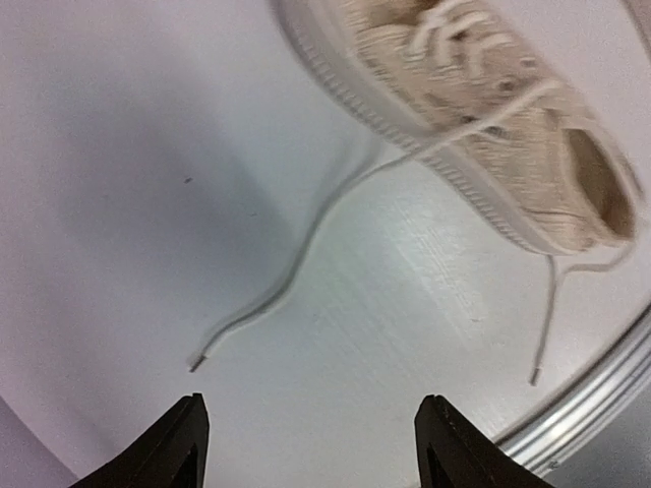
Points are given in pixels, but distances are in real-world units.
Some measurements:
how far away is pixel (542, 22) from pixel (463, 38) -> 12 centimetres
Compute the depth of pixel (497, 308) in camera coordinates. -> 22 centimetres
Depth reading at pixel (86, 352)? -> 23 centimetres
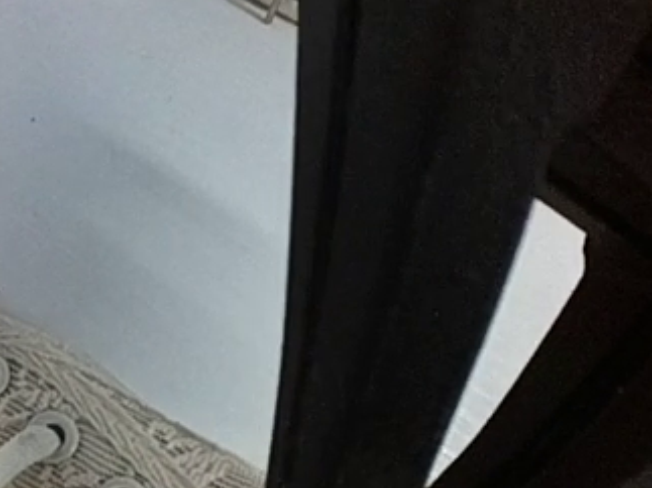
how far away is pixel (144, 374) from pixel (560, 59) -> 15 centimetres
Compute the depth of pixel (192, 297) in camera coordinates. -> 18 centimetres
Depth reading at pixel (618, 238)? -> 7 centimetres
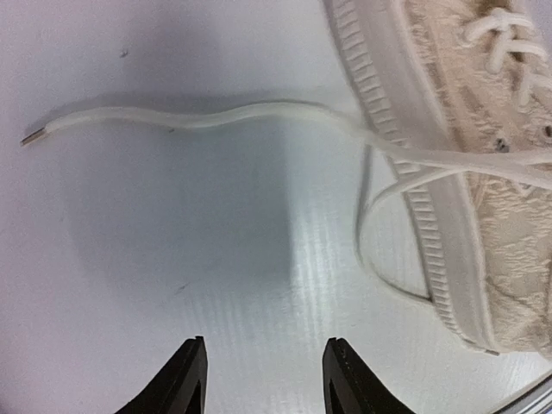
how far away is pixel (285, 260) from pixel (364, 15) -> 11 centimetres
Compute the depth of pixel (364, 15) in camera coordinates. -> 10 centimetres
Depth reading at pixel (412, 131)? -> 11 centimetres
